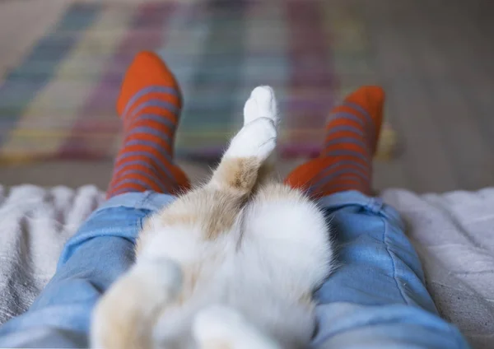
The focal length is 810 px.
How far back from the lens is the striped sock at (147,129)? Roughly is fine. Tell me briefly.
Roughly 1.2m.
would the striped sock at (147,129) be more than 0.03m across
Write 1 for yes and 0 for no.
1
